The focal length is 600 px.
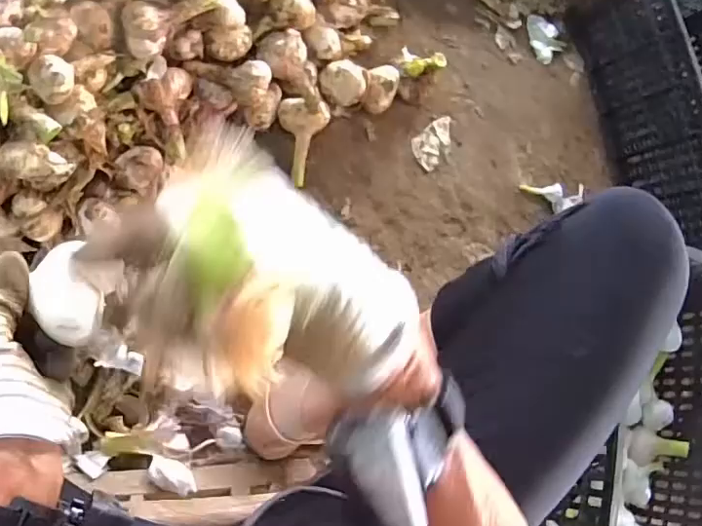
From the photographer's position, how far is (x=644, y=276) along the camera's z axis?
37.7 cm

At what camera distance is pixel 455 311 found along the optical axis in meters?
0.464

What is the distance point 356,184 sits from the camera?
72.9cm

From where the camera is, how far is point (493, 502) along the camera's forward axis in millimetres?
300

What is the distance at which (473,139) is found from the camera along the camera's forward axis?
810 millimetres

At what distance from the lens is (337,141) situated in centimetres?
73.0

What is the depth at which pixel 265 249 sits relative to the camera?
21.1 cm

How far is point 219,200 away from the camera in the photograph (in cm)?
22.9

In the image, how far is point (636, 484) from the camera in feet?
2.455

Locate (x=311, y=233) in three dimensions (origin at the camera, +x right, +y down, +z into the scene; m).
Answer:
(-0.015, -0.011, 0.239)
